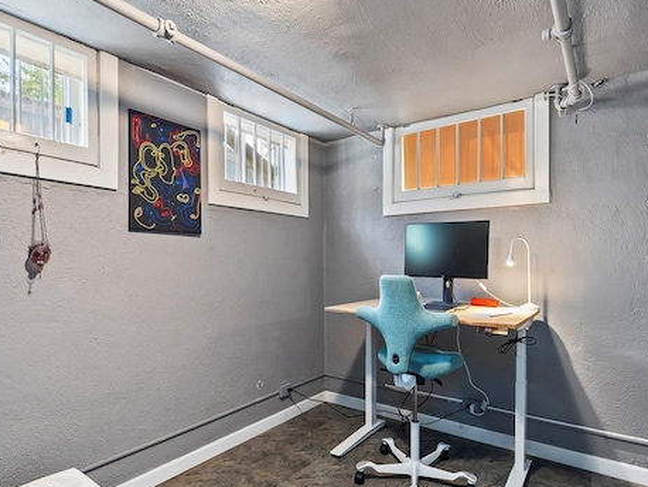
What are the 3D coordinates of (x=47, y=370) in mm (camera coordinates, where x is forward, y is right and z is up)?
(1908, -1288, -598)

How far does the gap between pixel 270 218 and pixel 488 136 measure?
169cm

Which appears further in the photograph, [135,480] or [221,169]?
[221,169]

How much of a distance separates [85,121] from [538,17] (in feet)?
7.23

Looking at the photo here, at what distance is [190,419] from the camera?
2468mm

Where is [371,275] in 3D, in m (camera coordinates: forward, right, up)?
(3.27, 0.41, -0.27)

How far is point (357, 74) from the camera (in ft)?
7.59

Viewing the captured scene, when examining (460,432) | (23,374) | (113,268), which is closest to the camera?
(23,374)

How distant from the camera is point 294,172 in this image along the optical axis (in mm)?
3350

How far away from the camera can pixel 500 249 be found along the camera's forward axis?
8.65 feet

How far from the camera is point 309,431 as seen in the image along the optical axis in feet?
9.45

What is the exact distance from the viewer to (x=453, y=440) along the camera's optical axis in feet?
8.66

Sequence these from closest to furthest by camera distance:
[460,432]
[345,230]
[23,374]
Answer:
[23,374]
[460,432]
[345,230]

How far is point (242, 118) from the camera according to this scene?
9.66 ft

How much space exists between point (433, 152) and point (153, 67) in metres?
1.93

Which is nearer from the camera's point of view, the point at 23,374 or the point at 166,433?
the point at 23,374

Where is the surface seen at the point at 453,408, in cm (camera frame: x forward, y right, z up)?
(277, 95, -121)

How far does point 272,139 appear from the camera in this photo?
3.21 m

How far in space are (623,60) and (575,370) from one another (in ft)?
5.80

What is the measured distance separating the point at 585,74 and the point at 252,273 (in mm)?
2438

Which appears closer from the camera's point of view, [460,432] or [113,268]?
[113,268]

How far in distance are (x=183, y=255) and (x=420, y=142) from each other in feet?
6.29

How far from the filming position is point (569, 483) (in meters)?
2.08
